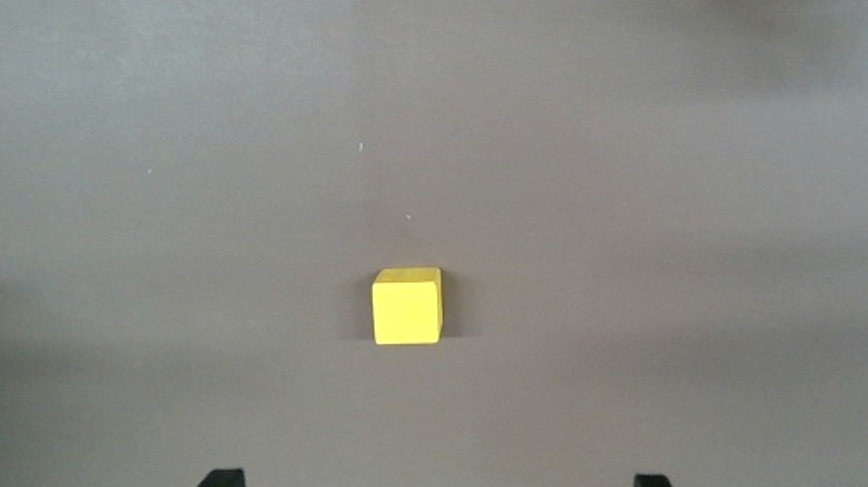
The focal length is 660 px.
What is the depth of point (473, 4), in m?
0.504
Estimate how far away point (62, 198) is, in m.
0.539
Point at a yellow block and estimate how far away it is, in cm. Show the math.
Pixel: (407, 295)
Edge pixels: (373, 305), (441, 305)
Size in the image = 441 − 373 = 68 px
Physical size ≈ 5.2 cm
Distance = focal length × physical size / size in the image = 660 × 5.2 / 68 = 50.5 cm
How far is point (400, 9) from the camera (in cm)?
50.6
